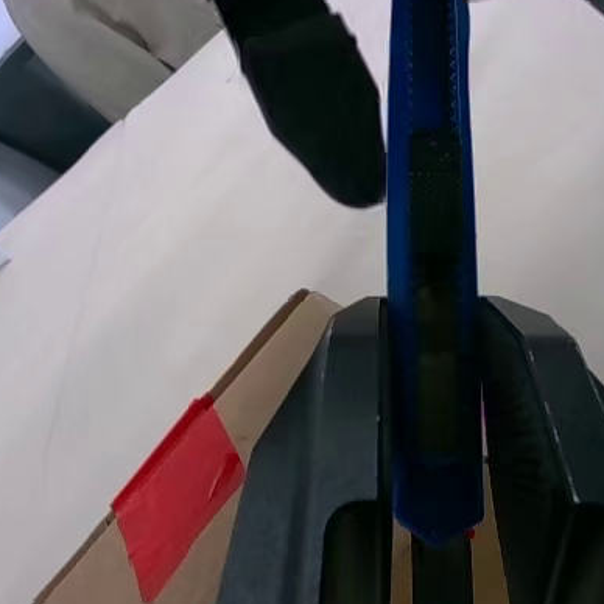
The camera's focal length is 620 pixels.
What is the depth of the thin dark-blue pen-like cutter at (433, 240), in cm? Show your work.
Physical span ≈ 1.3 cm
Endpoints: (388, 242), (475, 240)
Apparent span = √((475 − 388)² + (242 − 240)²) = 87 px
Distance = focal length × physical span / apparent span = 620 × 1.3 / 87 = 9.3 cm
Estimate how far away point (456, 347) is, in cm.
9.0
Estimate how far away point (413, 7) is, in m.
0.11
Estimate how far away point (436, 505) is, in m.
0.09
